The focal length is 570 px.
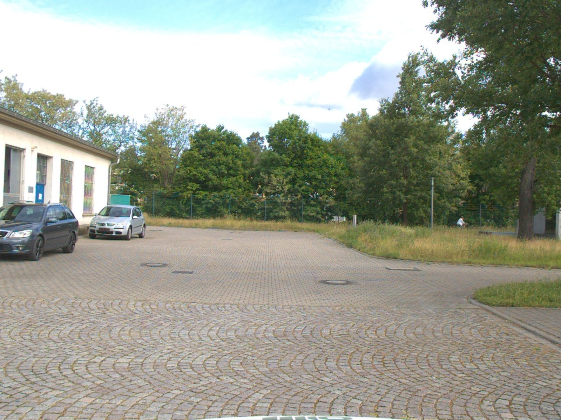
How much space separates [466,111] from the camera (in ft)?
36.9

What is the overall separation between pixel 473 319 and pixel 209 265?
942cm

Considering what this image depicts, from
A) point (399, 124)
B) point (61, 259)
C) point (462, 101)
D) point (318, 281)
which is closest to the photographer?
point (462, 101)

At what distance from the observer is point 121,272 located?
544 inches

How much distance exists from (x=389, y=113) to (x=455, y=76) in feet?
106

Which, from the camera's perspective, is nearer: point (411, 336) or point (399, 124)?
point (411, 336)

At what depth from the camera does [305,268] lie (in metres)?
15.7

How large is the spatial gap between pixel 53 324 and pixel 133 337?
1347 mm

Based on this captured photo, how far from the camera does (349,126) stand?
58675mm

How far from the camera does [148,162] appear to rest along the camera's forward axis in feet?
202

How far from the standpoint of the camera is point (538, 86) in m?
10.1

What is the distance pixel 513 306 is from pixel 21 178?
57.3 feet

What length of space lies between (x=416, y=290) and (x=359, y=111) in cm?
5024

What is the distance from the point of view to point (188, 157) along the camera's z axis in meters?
57.8

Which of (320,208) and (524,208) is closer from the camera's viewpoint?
(524,208)

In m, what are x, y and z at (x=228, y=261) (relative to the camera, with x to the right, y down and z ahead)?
(-1.62, 1.51, 17.48)

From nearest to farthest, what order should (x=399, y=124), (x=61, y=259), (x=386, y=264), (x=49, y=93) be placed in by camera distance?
1. (x=61, y=259)
2. (x=386, y=264)
3. (x=399, y=124)
4. (x=49, y=93)

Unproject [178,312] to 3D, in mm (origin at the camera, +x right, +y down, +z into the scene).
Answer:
(-1481, 1420, 8215)

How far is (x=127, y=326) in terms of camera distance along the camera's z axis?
23.6 ft

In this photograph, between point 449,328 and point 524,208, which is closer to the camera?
point 449,328

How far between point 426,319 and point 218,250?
43.9 ft

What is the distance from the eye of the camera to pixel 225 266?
16.0 meters

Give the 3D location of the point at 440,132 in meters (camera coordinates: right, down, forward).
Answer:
(11.99, -5.54, 42.36)
